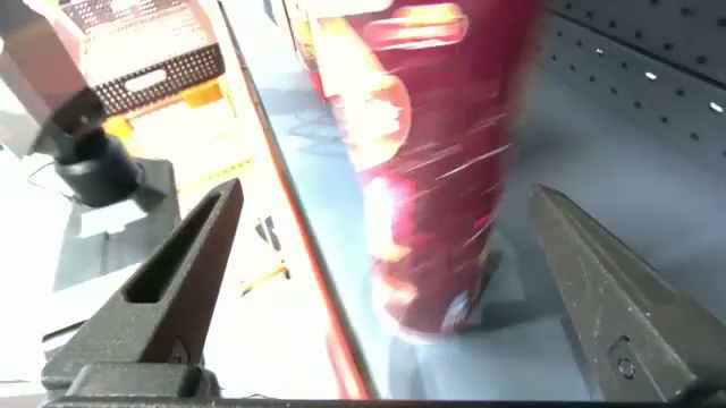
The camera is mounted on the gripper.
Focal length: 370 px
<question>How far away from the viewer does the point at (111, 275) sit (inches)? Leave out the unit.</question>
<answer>16.6</answer>
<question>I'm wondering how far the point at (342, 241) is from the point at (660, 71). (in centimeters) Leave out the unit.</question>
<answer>27.8</answer>
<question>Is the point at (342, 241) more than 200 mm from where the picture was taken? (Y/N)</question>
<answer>Y.</answer>
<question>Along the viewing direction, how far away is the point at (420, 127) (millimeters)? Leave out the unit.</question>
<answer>112</answer>
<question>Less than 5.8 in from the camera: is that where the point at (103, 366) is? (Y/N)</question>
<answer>Y.</answer>
